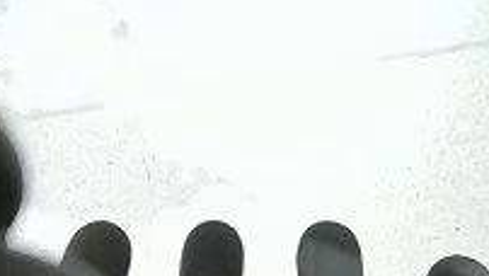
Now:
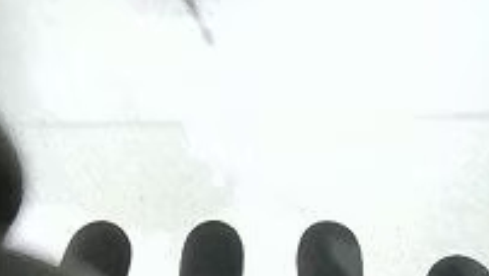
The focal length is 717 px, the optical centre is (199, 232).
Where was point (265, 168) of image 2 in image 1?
[269, 126]
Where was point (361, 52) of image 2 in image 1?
out of view
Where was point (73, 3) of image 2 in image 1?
out of view
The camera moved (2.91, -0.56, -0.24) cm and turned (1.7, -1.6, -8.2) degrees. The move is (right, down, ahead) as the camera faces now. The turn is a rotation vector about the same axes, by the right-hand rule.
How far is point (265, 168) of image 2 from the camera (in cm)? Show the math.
Same point in image 1: (269, 126)
Lens distortion: small
With the camera's turn undone = (269, 126) rotated by (-1.7, 1.6, 8.2) degrees = (302, 160)
Parallax in x = 302 − 265 = 37 px
Pixels from centre = 302 − 199 = 103 px
Depth = (focal length × move right − pixels from centre × move ahead) ÷ parallax = (717 × 2.91 − 103 × (-0.24)) ÷ 37 = (2086.47 − (-24.72)) ÷ 37 = 2111.19 ÷ 37 = 57.1 cm
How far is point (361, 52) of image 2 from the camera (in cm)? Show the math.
Same point in image 1: out of view, so can't triangulate
Depth by eye ≈ 53.2 cm
